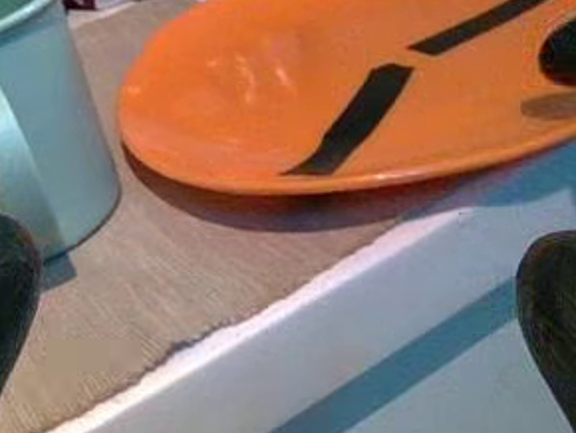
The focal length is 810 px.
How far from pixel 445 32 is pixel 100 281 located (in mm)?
180

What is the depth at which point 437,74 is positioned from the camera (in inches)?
11.95

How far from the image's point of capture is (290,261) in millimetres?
233

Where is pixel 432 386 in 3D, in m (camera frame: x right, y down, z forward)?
(0.049, 0.058, 0.285)

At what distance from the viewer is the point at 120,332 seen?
0.716ft

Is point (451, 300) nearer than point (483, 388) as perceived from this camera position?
Yes

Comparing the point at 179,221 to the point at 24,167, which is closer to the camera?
the point at 24,167

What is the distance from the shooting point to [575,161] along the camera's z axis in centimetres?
25.7

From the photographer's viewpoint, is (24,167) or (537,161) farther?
(537,161)

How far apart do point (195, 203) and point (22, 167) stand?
7.5cm

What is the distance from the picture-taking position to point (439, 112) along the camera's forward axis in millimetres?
276

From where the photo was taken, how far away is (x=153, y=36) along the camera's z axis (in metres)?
0.373

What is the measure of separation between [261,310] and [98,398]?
0.160 ft

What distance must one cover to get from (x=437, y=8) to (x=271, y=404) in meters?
0.206

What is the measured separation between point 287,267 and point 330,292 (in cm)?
1.7

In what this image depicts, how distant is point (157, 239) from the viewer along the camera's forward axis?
25.5 centimetres

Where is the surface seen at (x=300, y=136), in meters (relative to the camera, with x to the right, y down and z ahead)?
(0.004, -0.028, 0.283)

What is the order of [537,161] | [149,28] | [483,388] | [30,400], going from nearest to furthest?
[30,400]
[537,161]
[483,388]
[149,28]

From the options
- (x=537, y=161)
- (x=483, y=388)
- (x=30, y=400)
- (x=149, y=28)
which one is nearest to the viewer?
(x=30, y=400)

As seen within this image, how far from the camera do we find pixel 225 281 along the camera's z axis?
23.1cm

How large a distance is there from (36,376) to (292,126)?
0.130 m

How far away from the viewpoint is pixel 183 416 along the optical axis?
20.6 cm

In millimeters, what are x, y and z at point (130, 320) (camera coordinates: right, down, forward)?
(-44, 29, 222)
